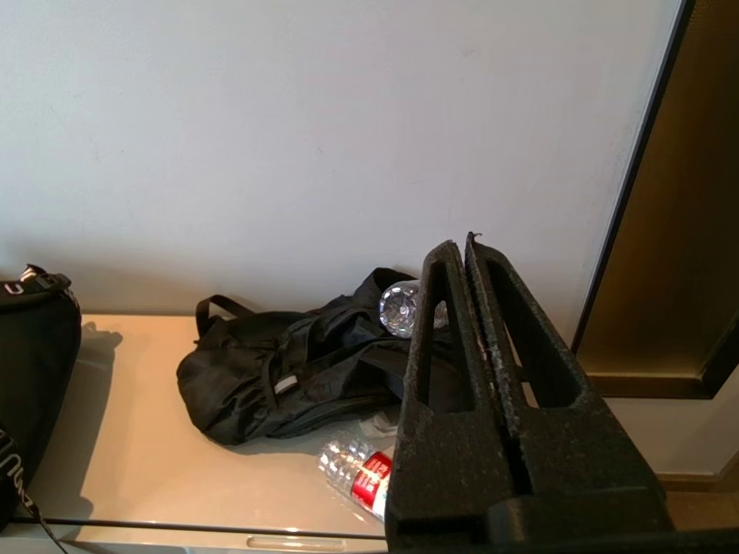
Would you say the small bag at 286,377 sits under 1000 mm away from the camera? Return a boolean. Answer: true
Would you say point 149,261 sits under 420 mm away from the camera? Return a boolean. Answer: false
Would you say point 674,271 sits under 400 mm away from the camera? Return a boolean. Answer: false
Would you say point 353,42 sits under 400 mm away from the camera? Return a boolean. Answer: false
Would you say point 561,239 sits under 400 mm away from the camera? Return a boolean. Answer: false
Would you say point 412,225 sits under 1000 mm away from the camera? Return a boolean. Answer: true
